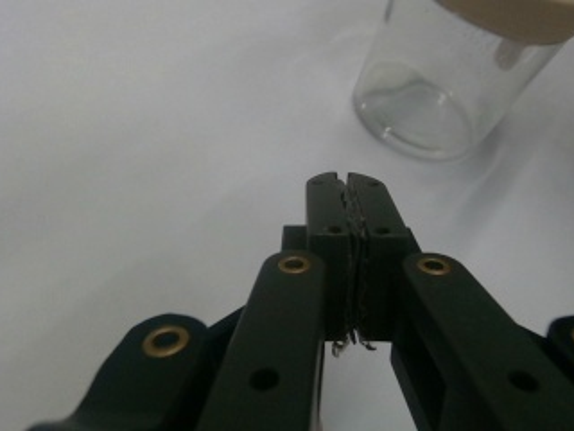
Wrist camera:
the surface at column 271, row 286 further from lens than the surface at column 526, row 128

no

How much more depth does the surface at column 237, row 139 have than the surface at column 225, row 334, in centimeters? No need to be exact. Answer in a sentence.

It's 13 cm deeper.

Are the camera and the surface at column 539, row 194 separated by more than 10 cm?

yes

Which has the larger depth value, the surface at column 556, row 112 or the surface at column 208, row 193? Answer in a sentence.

The surface at column 556, row 112 is further away.

